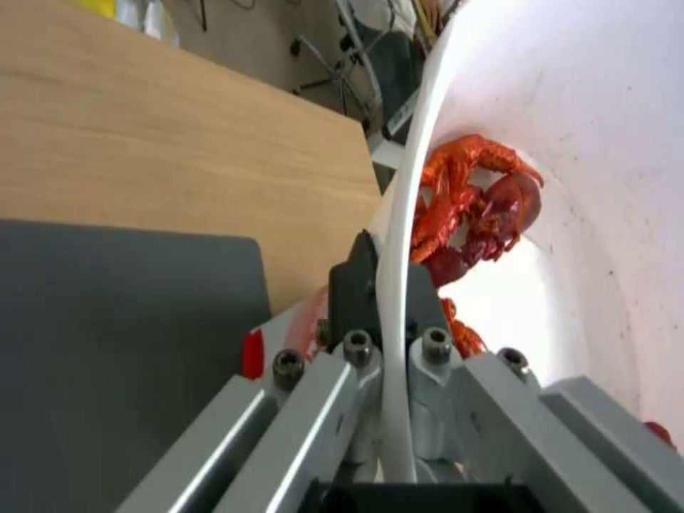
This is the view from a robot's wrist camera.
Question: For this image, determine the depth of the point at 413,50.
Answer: Maybe 166.0 cm.

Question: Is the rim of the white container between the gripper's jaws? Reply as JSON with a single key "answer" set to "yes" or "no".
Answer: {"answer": "yes"}

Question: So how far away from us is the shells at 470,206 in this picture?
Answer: Somewhere near 20.3 cm.

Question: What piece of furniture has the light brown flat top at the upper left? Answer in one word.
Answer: Table

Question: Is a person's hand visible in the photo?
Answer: No, no hand is visible.

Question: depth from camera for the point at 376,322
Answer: Maybe 11.7 cm.

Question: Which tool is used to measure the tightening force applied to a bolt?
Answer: A torque wrench

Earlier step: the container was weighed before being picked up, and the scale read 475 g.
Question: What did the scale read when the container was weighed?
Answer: 475 g

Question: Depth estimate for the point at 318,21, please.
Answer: Roughly 248.1 cm from the viewpoint.

